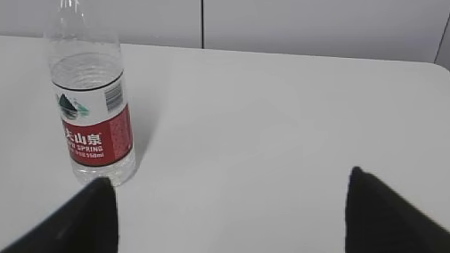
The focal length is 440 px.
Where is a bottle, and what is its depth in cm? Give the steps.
Pixel: (89, 80)
Edge pixels: (50, 78), (123, 67)
Apparent span = √((123 − 50)² + (78 − 67)²) = 74 px
True span ≈ 6.2 cm
Depth = focal length × true span / apparent span = 440 × 6.2 / 74 = 36.9 cm
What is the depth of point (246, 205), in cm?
44.0
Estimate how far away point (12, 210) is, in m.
0.429
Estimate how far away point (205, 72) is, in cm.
64.2
